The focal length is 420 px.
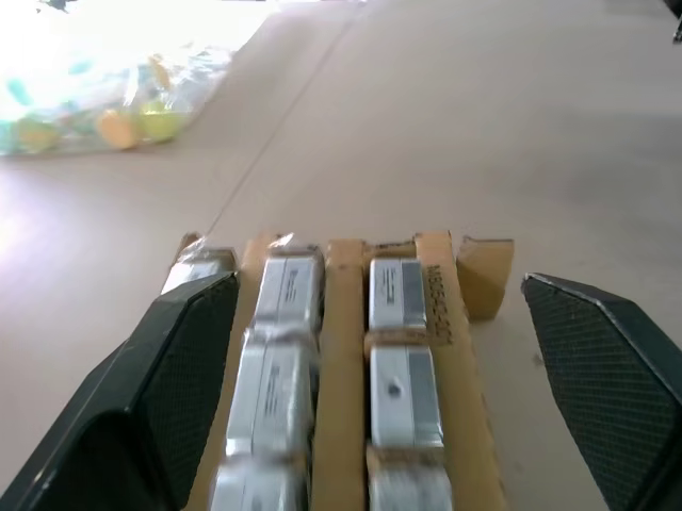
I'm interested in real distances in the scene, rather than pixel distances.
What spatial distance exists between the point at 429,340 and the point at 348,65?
0.371 metres

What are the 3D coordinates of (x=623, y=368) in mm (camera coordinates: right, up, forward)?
(46, -18, 67)

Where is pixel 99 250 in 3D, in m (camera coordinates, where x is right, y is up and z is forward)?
(-0.163, 0.005, 0.279)

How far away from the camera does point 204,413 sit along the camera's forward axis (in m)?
0.078

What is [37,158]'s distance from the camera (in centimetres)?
37.4

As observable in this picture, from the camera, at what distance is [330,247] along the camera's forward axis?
0.582 feet

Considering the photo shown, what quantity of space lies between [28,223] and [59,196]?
3.3 cm

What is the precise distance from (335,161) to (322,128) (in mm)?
51

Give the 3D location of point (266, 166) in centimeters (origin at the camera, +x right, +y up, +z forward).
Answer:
(-5.8, 7.3, 32.9)

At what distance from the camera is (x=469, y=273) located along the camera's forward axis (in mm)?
184

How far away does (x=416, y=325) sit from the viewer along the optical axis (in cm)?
13.2

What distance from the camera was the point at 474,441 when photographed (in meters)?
0.117

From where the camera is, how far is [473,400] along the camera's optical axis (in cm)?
12.6

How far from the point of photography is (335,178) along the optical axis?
308 millimetres

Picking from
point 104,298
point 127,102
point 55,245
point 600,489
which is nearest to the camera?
point 600,489

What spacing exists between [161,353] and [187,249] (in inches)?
5.31

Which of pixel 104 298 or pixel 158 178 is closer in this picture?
pixel 104 298

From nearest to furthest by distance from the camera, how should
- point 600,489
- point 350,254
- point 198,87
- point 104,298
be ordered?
point 600,489, point 350,254, point 104,298, point 198,87

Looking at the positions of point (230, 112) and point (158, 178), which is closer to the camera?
point (158, 178)

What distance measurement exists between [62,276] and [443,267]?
0.241 m

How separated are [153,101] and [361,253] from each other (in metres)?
0.266

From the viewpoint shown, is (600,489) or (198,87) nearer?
(600,489)

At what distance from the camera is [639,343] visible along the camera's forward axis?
6.5cm
